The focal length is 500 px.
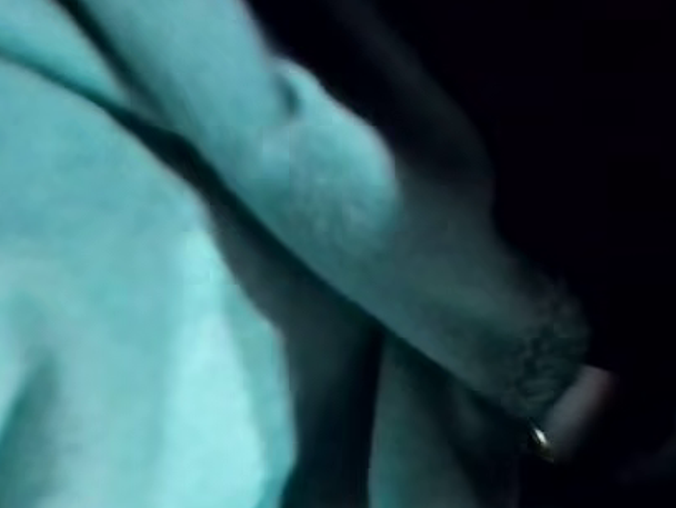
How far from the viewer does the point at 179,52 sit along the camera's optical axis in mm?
57

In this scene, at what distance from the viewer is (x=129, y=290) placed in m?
0.059

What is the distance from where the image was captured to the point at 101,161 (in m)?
0.061

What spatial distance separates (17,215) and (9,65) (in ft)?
0.054

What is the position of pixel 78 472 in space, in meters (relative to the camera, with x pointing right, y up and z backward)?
(-0.026, -0.022, -0.054)

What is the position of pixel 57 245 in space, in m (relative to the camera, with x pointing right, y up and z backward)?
(-0.029, 0.001, -0.058)

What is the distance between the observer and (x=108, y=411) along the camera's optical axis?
0.056m

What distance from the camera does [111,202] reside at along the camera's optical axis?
0.060 m

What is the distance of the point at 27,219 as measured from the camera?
57 mm

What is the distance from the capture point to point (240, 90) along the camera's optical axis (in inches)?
2.25

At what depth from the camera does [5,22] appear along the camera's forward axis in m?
0.058

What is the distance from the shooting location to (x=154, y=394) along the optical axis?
0.058 m

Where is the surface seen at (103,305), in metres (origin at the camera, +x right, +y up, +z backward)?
(-0.025, -0.006, -0.058)
